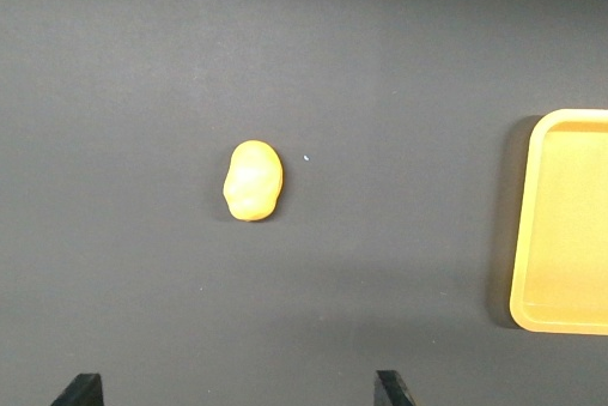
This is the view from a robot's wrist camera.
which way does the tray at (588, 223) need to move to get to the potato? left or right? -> left
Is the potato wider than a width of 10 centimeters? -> no
